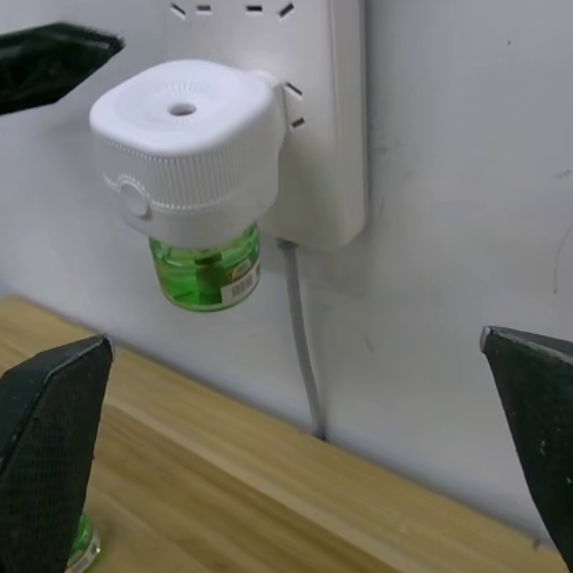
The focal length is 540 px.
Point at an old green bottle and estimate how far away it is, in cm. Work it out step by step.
Position in the image: (205, 272)
Edge pixels: (159, 278), (258, 265)
Apparent span = √((258 − 159)² + (278 − 265)²) = 100 px
True span ≈ 3.9 cm
Depth = focal length × true span ÷ apparent span = 540 × 3.9 ÷ 100 = 21.1 cm
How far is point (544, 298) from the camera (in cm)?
22.1
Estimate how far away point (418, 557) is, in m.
0.29
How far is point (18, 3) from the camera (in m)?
0.32
